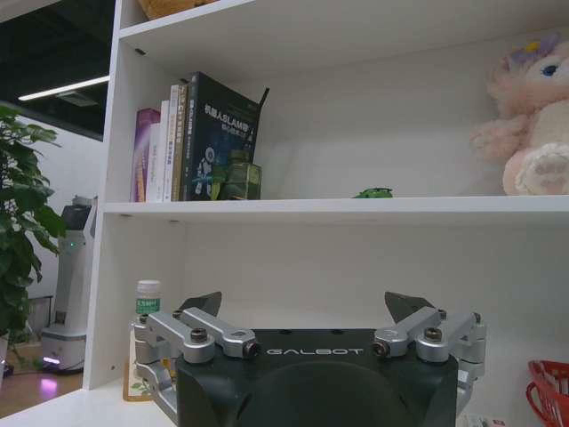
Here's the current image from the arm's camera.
Prompt: How far is the surface at column 81, row 276 away from the surface at column 416, row 277? A rough figure will do.
Response: ~2729mm.

Prompt: Check whether the distance from the camera to the surface at column 276, row 100 is below 1100mm.
Response: Yes.

Prompt: which of the surface at column 329, row 49 and the surface at column 81, row 276 does the camera see from farther away
Response: The surface at column 81, row 276.

Prompt: Which of the surface at column 491, row 20 and the surface at column 71, row 70 is at the front, depth-wise?
Response: The surface at column 491, row 20.

Prompt: How far back from the lens is the surface at column 416, row 277? A rough figure will do.
Response: ~644mm.

